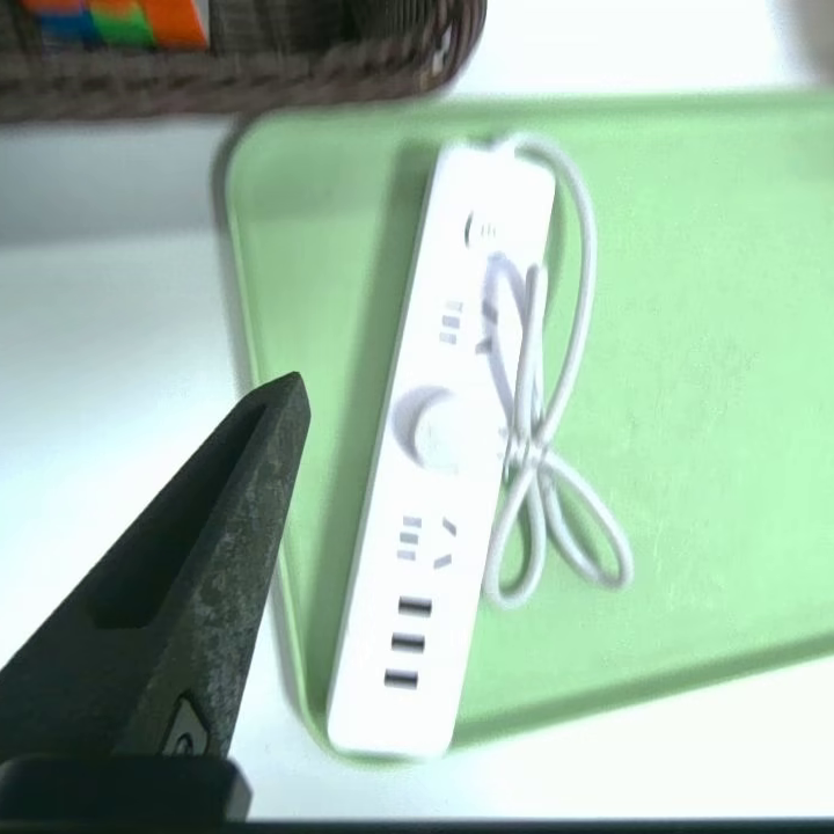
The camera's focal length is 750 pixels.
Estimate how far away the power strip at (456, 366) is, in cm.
28.9
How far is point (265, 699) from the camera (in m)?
0.304
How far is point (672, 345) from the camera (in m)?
0.345
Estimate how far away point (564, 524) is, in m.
0.321
